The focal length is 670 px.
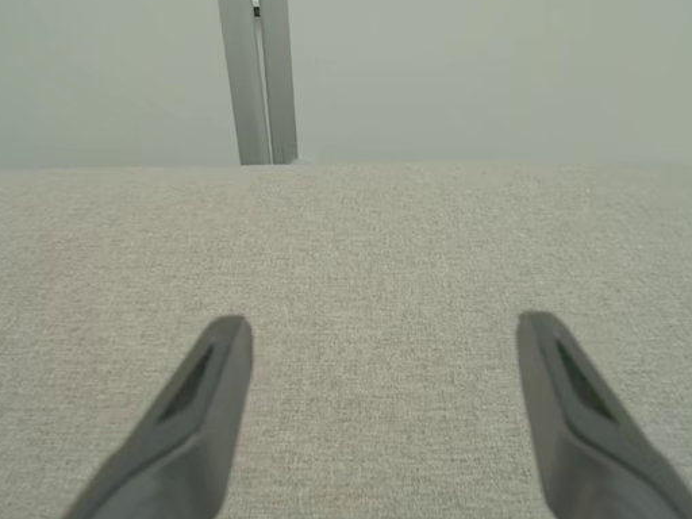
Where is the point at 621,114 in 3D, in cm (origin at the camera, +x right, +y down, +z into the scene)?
(33.3, -17.6, 80.3)

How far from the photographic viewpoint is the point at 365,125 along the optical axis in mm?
821

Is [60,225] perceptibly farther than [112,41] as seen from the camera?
No

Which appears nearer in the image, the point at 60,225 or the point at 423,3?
the point at 60,225

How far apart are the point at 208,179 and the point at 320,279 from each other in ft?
0.567

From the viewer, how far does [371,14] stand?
0.756 meters

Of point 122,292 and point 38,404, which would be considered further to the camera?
point 122,292

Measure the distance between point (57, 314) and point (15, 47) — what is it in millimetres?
562

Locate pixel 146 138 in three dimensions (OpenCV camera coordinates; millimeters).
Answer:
(-243, -147, 814)

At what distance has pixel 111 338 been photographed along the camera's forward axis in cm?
30.6

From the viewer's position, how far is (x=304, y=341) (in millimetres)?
304

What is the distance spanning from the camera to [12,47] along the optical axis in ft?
2.490

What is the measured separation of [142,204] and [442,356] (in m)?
0.236

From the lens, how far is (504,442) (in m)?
0.254

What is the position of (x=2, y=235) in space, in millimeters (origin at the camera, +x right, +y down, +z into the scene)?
(-204, -14, 394)

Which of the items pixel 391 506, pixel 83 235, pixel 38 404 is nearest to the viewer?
pixel 391 506

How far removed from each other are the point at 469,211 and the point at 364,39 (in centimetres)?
41.8

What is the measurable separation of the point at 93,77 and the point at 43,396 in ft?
1.947

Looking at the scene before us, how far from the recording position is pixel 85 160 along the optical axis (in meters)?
0.826

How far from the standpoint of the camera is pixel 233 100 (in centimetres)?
79.6

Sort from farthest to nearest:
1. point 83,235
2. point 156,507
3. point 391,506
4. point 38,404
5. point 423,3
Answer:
point 423,3 → point 83,235 → point 38,404 → point 391,506 → point 156,507

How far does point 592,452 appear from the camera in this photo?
0.078 meters

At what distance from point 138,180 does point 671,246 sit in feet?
1.169
